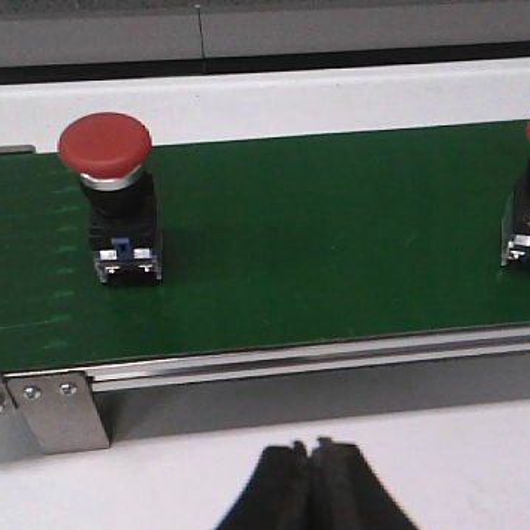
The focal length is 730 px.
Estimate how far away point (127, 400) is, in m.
0.39
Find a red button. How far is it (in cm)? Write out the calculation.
Position in the image: (103, 145)
Edges: (58, 145), (151, 145)
Apparent size = 151 − 58 = 93 px
True size ≈ 3.7 cm
Depth = focal length × true size / apparent size = 730 × 3.7 / 93 = 29.0 cm
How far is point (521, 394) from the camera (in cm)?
40.2
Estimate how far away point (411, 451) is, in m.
0.38
